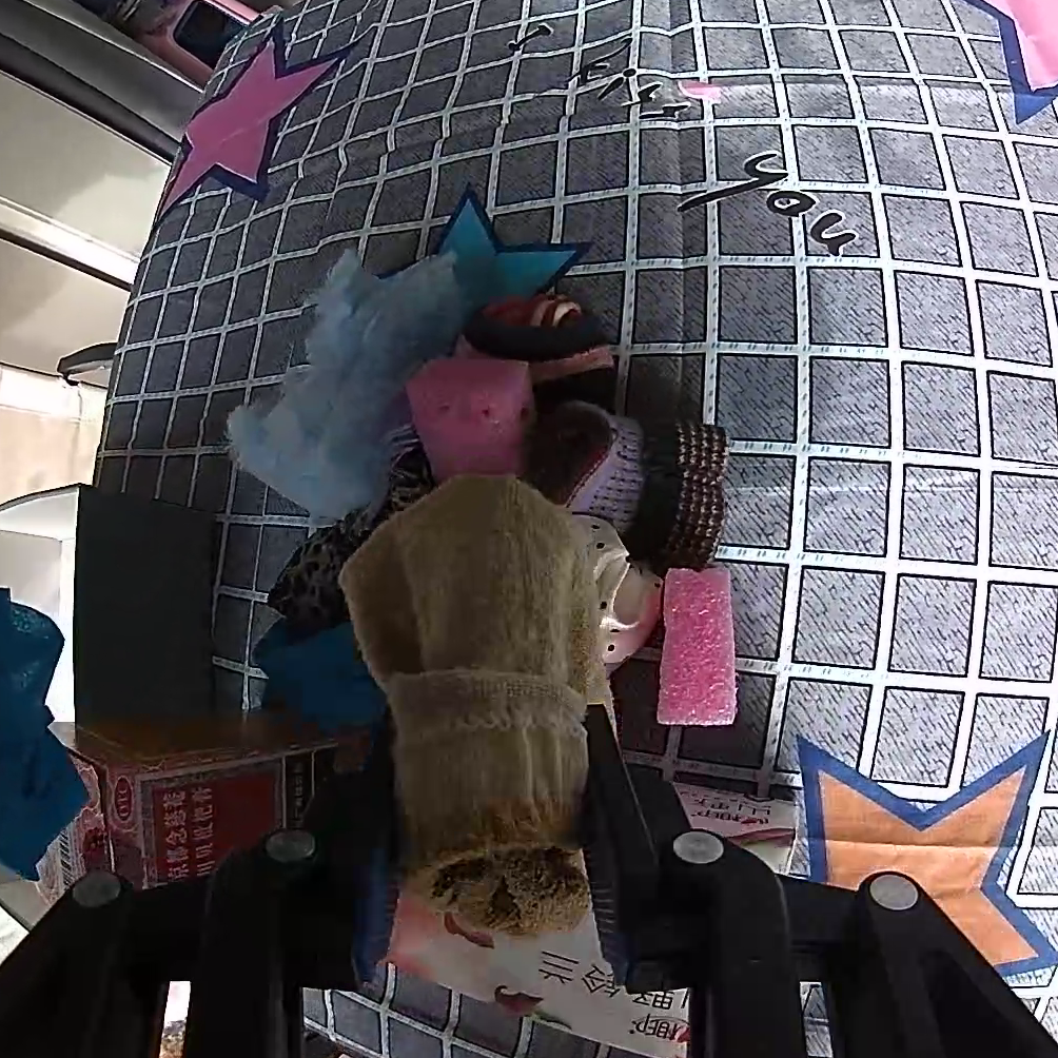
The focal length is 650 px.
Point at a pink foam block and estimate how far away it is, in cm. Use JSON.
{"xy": [473, 409], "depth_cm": 23.2}
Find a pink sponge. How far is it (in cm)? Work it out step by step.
Position in the image: (696, 676)
Edge pixels: (697, 571), (697, 724)
Apparent span = 724 - 571 = 153 px
Actual span ~ 4.4 cm
Distance from the camera = focal length * actual span / apparent span = 650 * 4.4 / 153 = 18.7 cm
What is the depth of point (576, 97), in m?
0.292
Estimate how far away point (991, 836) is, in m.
0.178
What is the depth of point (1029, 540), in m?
0.187
